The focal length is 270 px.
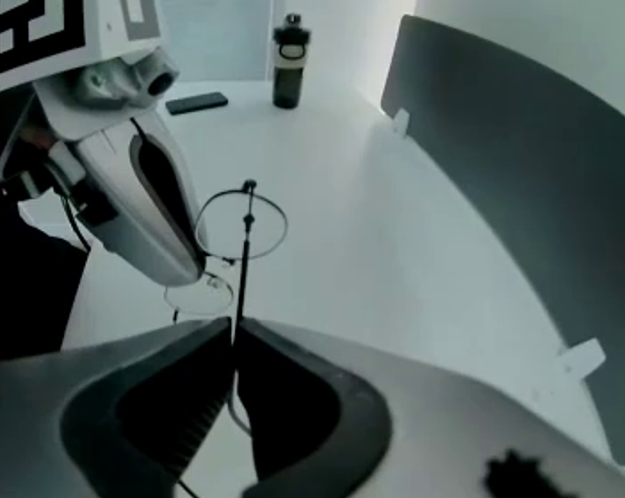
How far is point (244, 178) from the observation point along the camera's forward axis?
0.397 m

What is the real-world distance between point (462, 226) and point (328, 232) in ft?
0.754

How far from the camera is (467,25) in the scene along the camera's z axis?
481 mm

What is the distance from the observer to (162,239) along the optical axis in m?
0.123

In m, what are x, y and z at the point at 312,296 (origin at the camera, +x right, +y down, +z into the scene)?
(0.001, 0.052, 0.307)

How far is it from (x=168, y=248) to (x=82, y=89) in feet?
0.287

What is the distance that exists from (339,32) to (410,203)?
1.897ft

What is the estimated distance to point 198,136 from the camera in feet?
1.456

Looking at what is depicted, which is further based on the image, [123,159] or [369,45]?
[369,45]

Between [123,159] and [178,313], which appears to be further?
[178,313]

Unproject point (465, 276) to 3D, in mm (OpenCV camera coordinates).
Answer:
(210, 44, 374)

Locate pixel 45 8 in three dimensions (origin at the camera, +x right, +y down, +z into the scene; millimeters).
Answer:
(-83, -76, 35)

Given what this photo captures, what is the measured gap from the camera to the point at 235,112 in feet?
1.723

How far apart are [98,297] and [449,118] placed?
606 mm

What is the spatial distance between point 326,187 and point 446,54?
1.127ft

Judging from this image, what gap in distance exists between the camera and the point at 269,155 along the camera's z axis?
0.448 meters

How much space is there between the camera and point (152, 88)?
10.9cm

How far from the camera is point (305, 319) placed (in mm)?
290

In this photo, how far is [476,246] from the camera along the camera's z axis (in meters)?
0.413

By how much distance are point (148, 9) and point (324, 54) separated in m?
0.769

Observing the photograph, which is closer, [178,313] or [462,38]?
[178,313]

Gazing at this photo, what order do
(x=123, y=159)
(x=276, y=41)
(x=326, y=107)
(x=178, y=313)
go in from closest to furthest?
1. (x=123, y=159)
2. (x=178, y=313)
3. (x=276, y=41)
4. (x=326, y=107)

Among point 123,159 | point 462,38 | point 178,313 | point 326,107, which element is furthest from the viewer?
point 326,107
